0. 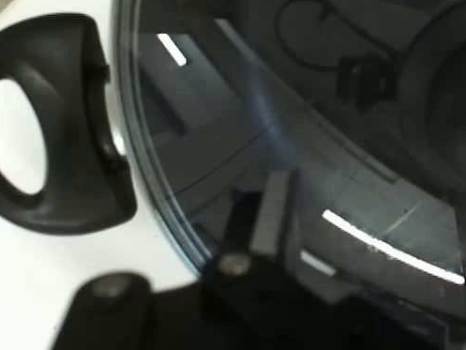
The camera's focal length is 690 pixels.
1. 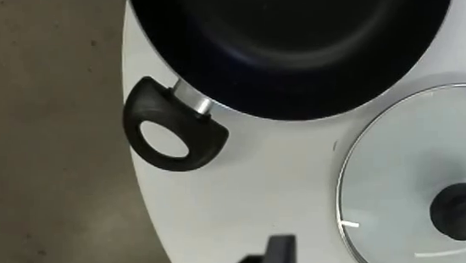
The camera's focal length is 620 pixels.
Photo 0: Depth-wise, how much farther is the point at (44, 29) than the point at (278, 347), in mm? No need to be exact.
Around 158 mm.
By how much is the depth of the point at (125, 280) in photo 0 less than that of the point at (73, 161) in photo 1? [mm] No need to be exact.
1351 mm.
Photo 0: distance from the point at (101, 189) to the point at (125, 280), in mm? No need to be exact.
Around 160 mm.
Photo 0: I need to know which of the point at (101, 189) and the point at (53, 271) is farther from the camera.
The point at (53, 271).
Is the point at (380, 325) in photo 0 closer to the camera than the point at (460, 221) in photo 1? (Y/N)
Y.
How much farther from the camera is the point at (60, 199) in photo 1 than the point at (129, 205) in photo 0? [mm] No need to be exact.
1228 mm.
